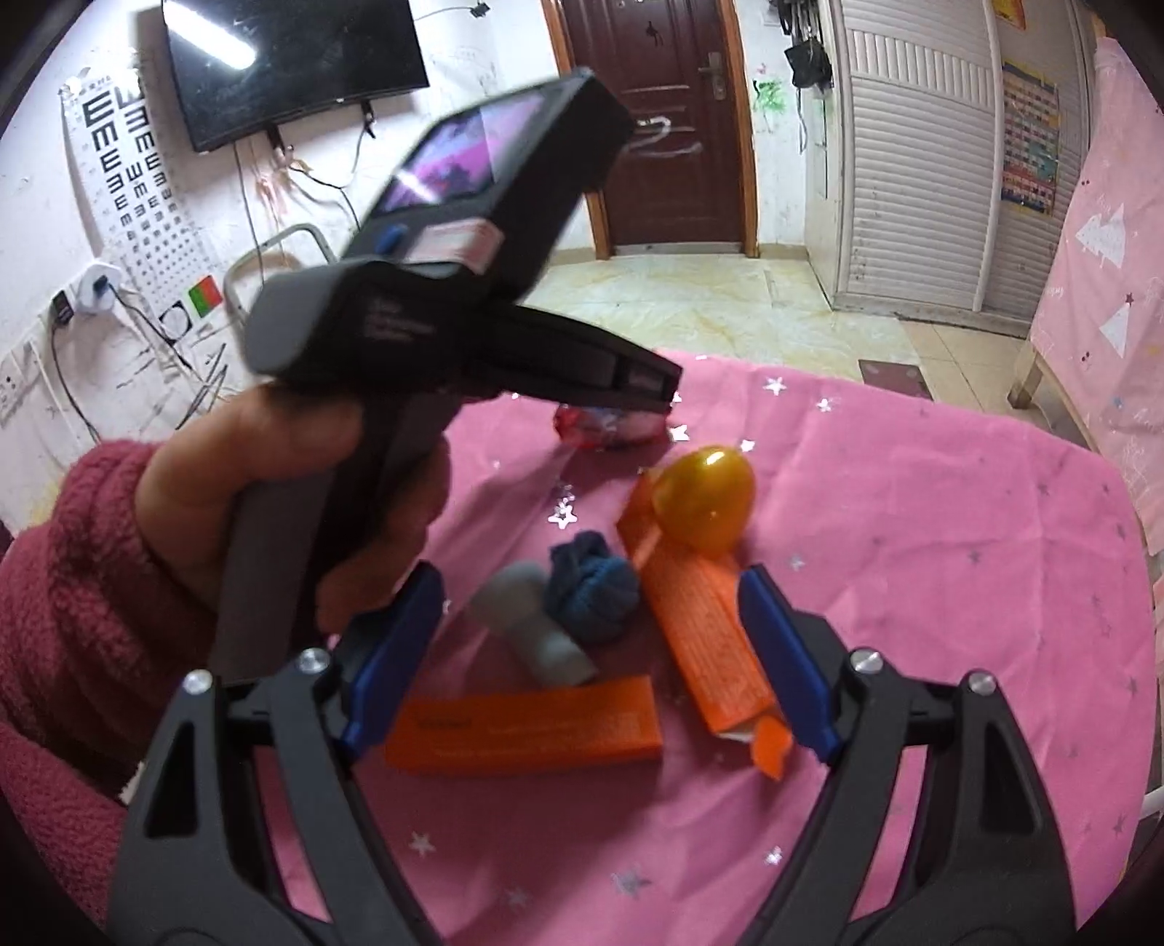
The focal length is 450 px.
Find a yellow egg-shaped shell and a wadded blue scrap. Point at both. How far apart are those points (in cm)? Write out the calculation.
Yellow egg-shaped shell: at (706, 499), depth ≈ 16.0 cm
Wadded blue scrap: at (594, 586), depth ≈ 14.8 cm
Gap across the image ≈ 5.0 cm
Depth gap = 16.0 - 14.8 = 1.2 cm
Total distance = √(gap across the image² + depth gap²) = √(5.0² + 1.2²) = 5.1 cm
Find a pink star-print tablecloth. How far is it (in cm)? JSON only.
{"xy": [946, 554], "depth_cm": 14.8}
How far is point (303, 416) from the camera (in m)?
0.08
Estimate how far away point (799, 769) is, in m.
0.11
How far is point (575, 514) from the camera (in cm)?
20.3
